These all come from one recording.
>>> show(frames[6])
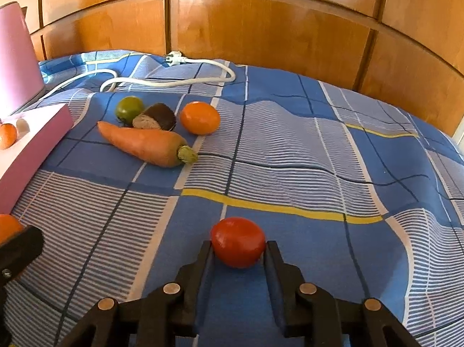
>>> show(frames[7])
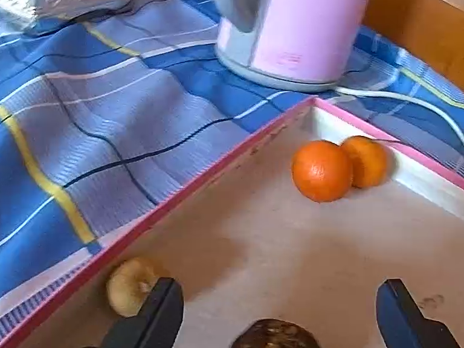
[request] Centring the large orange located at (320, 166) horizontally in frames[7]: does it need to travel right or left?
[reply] left
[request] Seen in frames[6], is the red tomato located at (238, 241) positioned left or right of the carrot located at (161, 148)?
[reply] right
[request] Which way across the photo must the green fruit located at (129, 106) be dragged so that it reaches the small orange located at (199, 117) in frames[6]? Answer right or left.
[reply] right
